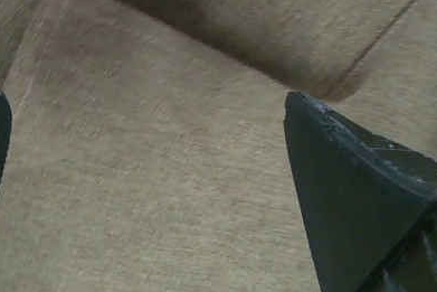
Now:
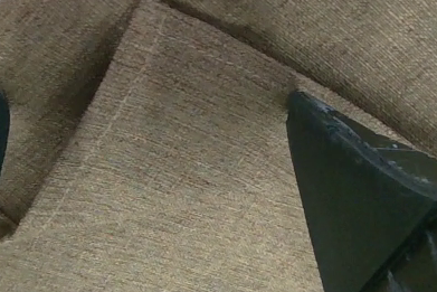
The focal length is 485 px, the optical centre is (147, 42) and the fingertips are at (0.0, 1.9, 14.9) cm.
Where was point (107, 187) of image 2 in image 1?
[37, 140]
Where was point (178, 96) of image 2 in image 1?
[86, 60]
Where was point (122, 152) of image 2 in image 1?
[45, 113]
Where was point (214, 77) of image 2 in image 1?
[115, 42]
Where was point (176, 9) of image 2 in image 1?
out of view
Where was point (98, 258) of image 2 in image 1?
[49, 205]
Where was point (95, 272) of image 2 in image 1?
[48, 219]
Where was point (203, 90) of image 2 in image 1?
[107, 54]
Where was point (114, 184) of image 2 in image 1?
[43, 138]
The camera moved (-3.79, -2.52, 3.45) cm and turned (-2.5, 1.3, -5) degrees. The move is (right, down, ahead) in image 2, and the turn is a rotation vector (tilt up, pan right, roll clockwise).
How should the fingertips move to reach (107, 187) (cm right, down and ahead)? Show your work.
Match in image 1: (37, 140)
Lens distortion: small
Without the rotation = (37, 140) rotated by (2.5, -1.3, 5) degrees = (19, 108)
Disparity in x = 19 - 107 = -88 px
Pixels from centre = 19 - 147 = -128 px
Depth = (focal length * move right - pixels from centre * move ahead) / disparity = (485 * (-3.79) - (-128) * 3.45) / (-88) = (-1838.15 - (-441.6)) / (-88) = -1396.55 / (-88) = 15.9 cm
Right of the camera = (x - centre x) * depth / focal length = (107 - 147) * 15.9 / 485 = -1.3 cm
Down from the camera = (y - centre y) * depth / focal length = (187 - 42) * 15.9 / 485 = 4.8 cm
Offset = (right, down, depth) - fingertips = (-1.3, 4.8, 15.9) - (0.0, 1.9, 14.9) = (-1.3, 2.9, 1.0) cm
If I closed now, would that point be between the fingertips? no
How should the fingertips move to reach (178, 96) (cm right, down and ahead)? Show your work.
Match in image 1: (86, 60)
Lens distortion: small
Without the rotation = (86, 60) rotated by (2.5, -1.3, 5) degrees = (74, 33)
Disparity in x = 74 - 178 = -104 px
Pixels from centre = 74 - 147 = -73 px
Depth = (focal length * move right - pixels from centre * move ahead) / disparity = (485 * (-3.79) - (-73) * 3.45) / (-104) = (-1838.15 - (-251.85)) / (-104) = -1586.3 / (-104) = 15.3 cm
Right of the camera = (x - centre x) * depth / focal length = (178 - 147) * 15.3 / 485 = 1.0 cm
Down from the camera = (y - centre y) * depth / focal length = (96 - 42) * 15.3 / 485 = 1.7 cm
Offset = (right, down, depth) - fingertips = (1.0, 1.7, 15.3) - (0.0, 1.9, 14.9) = (1.0, -0.2, 0.4) cm
If I closed now, would that point be between the fingertips? yes
